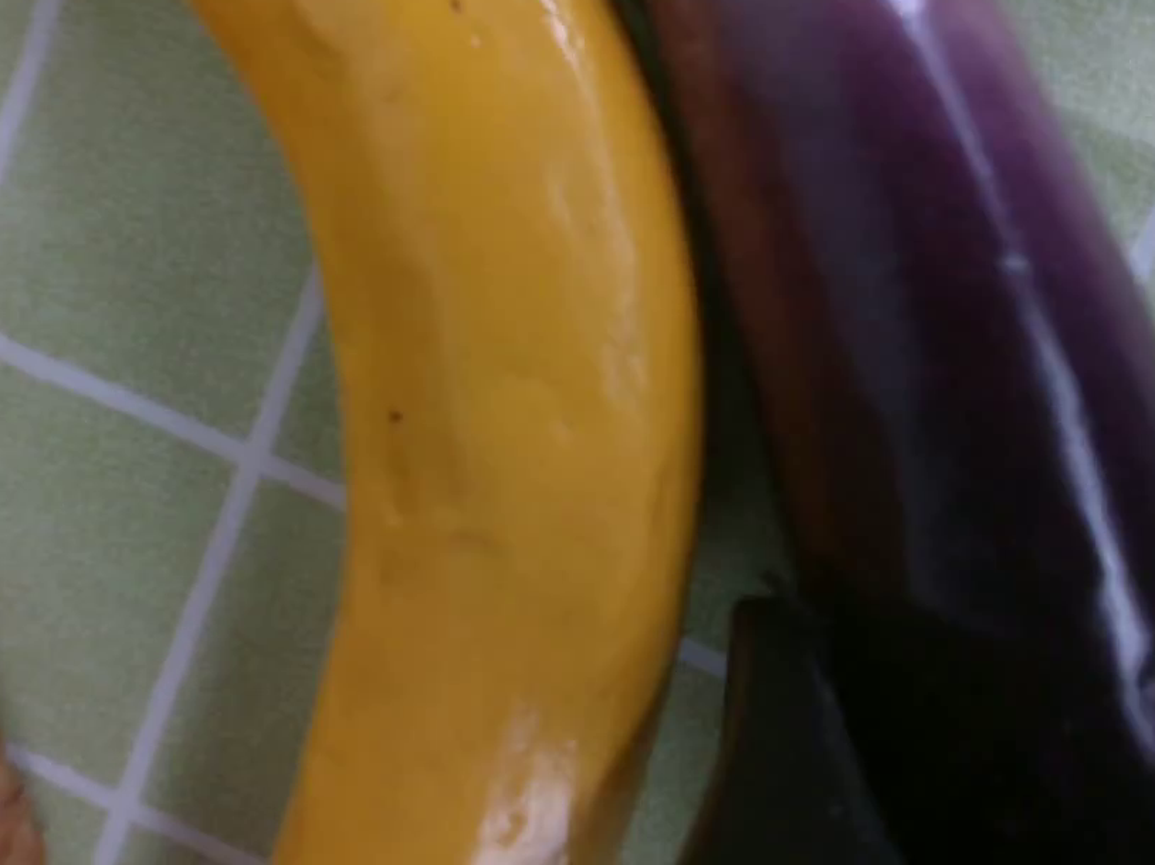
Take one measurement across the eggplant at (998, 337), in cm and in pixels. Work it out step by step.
Physical size ~ 3.0 cm
Endpoints: (766, 415), (1142, 290)
Size in the image = sqrt((1142 - 766)**2 + (415 - 290)**2) = 396 px
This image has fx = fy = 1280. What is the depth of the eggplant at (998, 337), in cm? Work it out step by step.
Distance = focal length * physical size / size in the image = 1280 * 3.0 / 396 = 9.7 cm
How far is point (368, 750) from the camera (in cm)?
10.8
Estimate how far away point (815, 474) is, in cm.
10.2
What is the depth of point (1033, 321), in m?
0.095
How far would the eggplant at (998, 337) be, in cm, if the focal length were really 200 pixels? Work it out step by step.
Distance = focal length * physical size / size in the image = 200 * 3.0 / 396 = 1.5 cm
